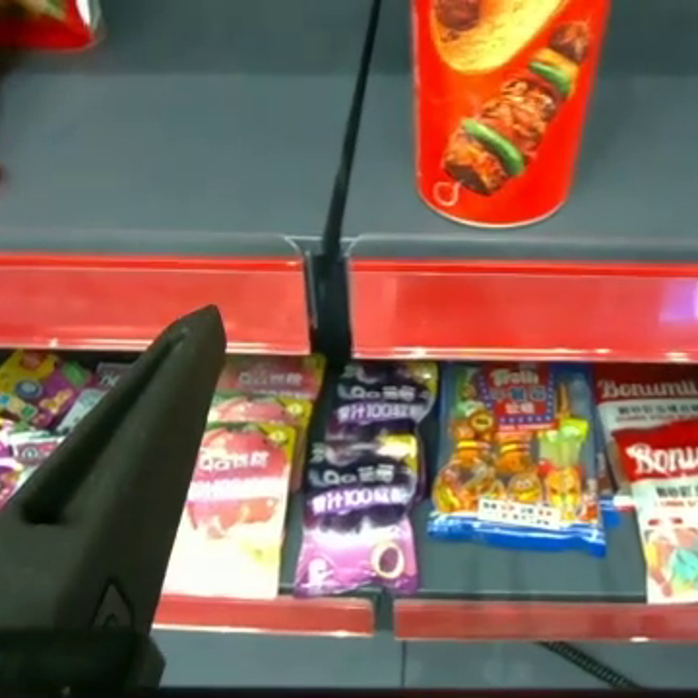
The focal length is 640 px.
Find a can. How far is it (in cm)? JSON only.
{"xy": [507, 51], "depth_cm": 20.2}
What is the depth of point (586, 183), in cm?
27.2
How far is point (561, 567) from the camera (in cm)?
57.4
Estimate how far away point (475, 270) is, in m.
0.24
